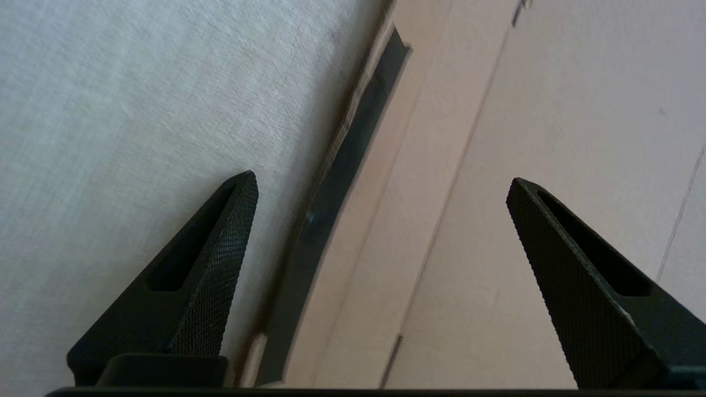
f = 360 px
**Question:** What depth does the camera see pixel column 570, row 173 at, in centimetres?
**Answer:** I'd say 17.7 centimetres.

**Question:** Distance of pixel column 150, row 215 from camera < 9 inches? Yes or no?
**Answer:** yes

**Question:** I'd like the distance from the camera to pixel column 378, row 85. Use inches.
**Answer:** The depth is 5.9 inches.

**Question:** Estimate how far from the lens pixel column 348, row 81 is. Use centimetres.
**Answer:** Depth: 14.7 centimetres.

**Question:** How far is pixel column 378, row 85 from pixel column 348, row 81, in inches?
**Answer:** Close to 0.5 inches.

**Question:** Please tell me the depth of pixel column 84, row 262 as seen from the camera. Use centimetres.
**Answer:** Its depth is about 10.5 centimetres.

